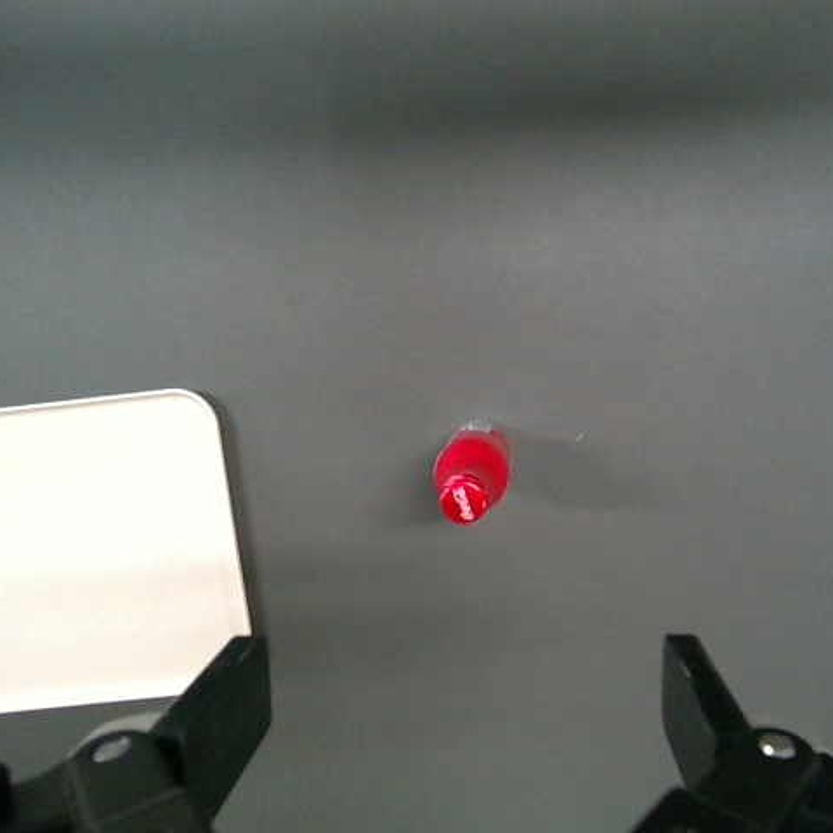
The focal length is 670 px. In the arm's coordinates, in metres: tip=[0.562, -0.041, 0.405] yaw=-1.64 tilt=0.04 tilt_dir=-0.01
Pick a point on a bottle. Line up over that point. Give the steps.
Bottle: at (476, 459)
Where the gripper would land: (489, 461)
Gap right in the image ≈ -0.008 m
Gap up in the image ≈ 0.002 m
Image right, in the arm's axes = (cos(yaw), sin(yaw)) = (cos(-1.64), sin(-1.64)) = (-0.069, -0.998)
Image up, in the arm's axes = (-sin(yaw), cos(yaw)) = (0.998, -0.069)
Move = gap right × image right + gap up × image up = -0.008 × (-0.069, -0.998) + 0.002 × (0.998, -0.069) = (0.003, 0.008) m
Goal = tip + move = (0.562, -0.041) + (0.003, 0.008) = (0.565, -0.033) m
Length of the move = √(0.003² + 0.008²) = 0.009 m
Lined up to begin with (within 0.02 m)? 0.009 < 0.02, so yes
